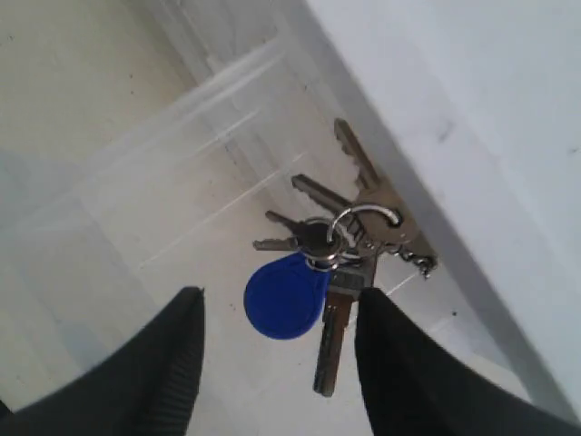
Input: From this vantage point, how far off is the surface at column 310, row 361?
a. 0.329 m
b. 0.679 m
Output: a
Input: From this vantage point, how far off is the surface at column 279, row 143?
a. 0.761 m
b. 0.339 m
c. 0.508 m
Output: b
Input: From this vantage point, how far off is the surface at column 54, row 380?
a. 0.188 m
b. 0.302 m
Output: b
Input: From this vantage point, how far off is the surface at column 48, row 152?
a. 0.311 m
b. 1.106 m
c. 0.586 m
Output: a
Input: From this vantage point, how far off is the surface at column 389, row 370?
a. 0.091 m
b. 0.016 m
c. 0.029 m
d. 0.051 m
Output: a
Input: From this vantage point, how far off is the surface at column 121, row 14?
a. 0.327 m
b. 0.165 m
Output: a
